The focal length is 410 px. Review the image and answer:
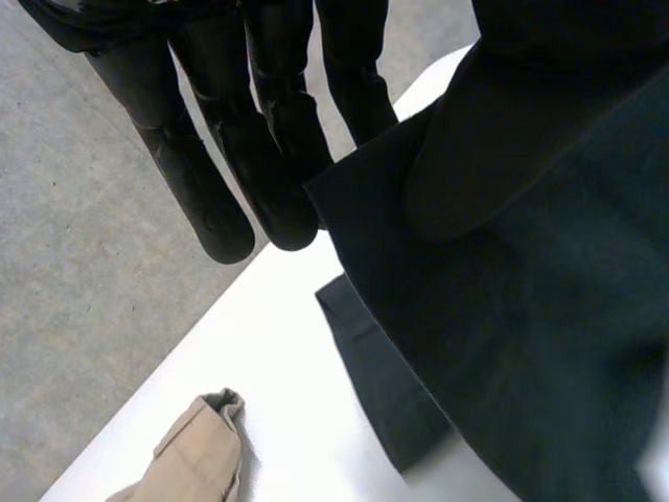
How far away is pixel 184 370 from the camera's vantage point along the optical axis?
2.069 ft

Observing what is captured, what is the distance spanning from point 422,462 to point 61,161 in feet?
2.143

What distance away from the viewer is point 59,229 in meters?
0.626

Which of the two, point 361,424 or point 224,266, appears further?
point 224,266

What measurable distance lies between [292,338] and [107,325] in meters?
0.373

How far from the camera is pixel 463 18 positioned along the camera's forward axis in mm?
1039

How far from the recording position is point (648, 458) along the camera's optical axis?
0.669ft

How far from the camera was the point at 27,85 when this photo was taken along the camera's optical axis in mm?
592

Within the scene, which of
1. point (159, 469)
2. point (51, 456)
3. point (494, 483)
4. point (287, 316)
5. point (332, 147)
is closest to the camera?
point (494, 483)

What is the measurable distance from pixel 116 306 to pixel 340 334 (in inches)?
17.41

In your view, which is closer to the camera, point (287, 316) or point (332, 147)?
point (287, 316)

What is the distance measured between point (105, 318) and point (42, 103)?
34.1 centimetres

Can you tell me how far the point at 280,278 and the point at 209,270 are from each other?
18.7 centimetres

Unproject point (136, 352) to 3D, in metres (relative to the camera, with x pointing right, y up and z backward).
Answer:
(-0.341, -0.169, -0.699)

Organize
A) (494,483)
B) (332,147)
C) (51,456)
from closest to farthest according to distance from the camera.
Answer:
(494,483)
(51,456)
(332,147)

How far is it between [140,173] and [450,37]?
0.812 meters

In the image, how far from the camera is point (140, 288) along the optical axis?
0.693 m

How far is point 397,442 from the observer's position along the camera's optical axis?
11.67 inches

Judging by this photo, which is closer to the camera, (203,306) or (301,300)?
(301,300)

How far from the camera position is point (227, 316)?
67.3cm

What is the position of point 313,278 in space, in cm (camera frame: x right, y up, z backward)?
(-3.1, -3.3, -56.7)

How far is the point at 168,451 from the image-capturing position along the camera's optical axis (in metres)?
0.328

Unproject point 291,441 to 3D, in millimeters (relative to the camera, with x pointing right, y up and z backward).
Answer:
(-40, -168, -365)
